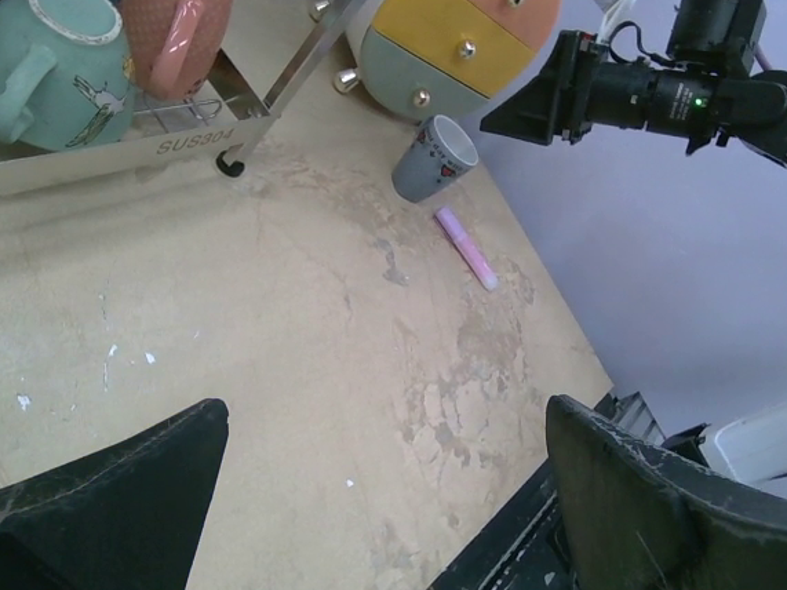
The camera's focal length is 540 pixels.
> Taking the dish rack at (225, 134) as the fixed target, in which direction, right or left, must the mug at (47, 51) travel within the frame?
right
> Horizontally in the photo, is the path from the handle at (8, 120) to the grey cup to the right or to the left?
right
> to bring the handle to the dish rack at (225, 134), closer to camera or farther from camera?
farther
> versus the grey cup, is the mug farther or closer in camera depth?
closer
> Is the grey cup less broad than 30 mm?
no
